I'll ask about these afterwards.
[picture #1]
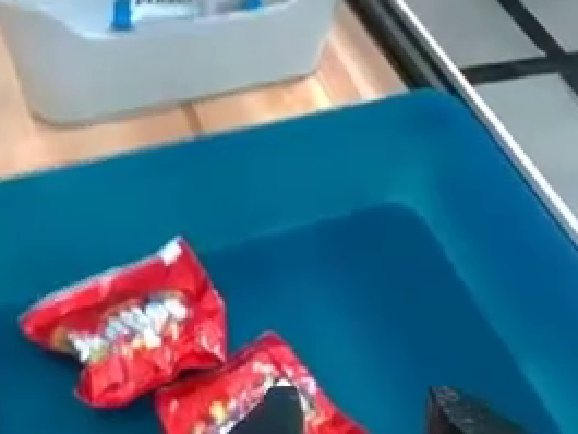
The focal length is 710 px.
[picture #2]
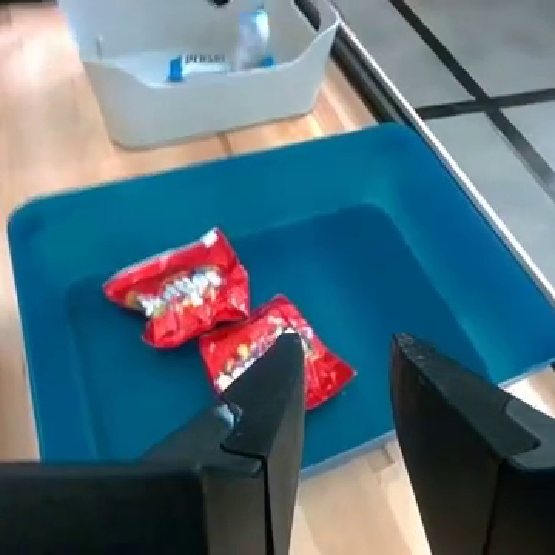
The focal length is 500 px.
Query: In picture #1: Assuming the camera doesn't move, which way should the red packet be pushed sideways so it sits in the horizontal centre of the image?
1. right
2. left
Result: 1
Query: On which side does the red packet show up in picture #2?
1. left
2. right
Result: 1
